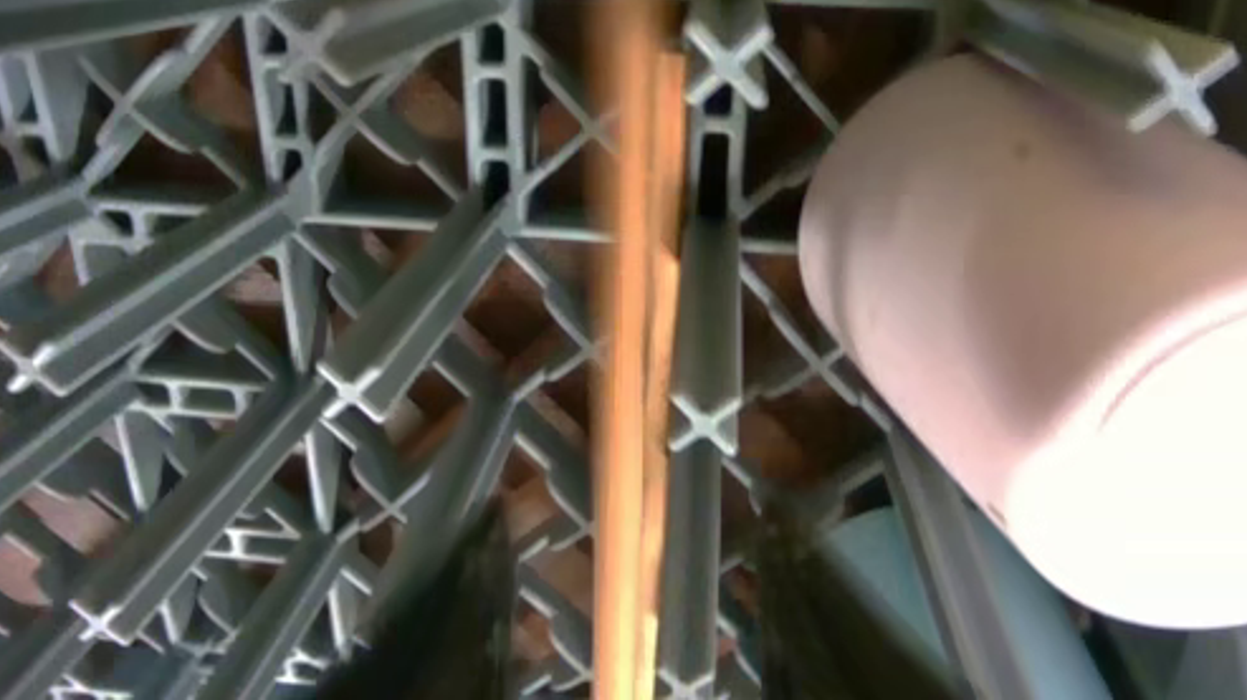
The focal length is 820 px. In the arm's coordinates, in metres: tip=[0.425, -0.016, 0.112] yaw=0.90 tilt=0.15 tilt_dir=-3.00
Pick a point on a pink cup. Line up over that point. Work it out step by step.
Pink cup: at (1136, 334)
Going straight down, the gripper lands at: (657, 404)
Offset right in the image: about 0.056 m
Offset up in the image: about 0.024 m
Image right, in the arm's axes = (cos(yaw), sin(yaw)) = (cos(0.90), sin(0.90)) = (0.622, 0.783)
Image up, in the arm's axes = (-sin(yaw), cos(yaw)) = (-0.783, 0.622)
Move = offset right * image right + offset up * image up = 0.056 * (0.622, 0.783) + 0.024 * (-0.783, 0.622) = (0.016, 0.059) m
Goal = tip + move = (0.425, -0.016) + (0.016, 0.059) = (0.441, 0.043) m
Distance to move = sqrt(0.016^2 + 0.059^2) = 0.061 m
Already lined up (within 0.02 m)? 0.061 >= 0.02, so no
